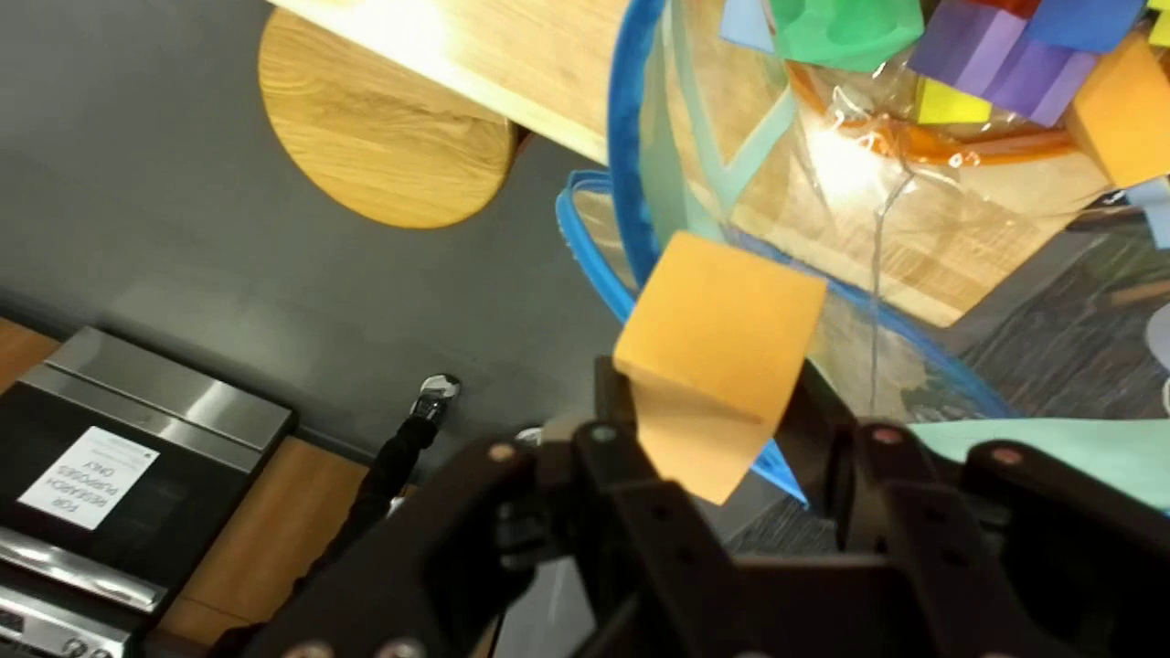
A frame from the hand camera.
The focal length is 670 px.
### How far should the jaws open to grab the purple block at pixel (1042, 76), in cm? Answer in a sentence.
The purple block at pixel (1042, 76) is roughly 3.4 cm across.

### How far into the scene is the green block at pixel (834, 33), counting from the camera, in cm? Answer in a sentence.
The distance between the camera and the green block at pixel (834, 33) comes out to 34.6 cm.

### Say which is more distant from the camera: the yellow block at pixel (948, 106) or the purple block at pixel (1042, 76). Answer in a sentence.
Between the yellow block at pixel (948, 106) and the purple block at pixel (1042, 76), the one lying at greater depth is the yellow block.

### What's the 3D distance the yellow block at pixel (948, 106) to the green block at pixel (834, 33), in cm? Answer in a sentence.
distance from the yellow block at pixel (948, 106) to the green block at pixel (834, 33) is roughly 8.6 cm

